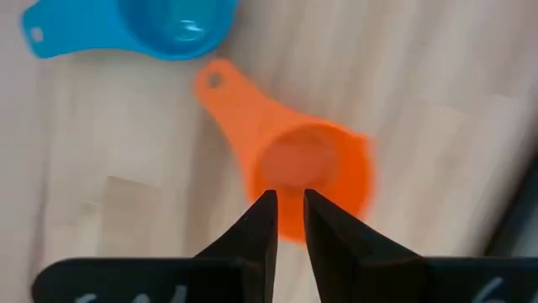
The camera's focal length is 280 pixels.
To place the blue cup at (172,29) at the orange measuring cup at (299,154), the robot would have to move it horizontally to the right in the image.
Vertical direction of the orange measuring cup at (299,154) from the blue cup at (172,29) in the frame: down
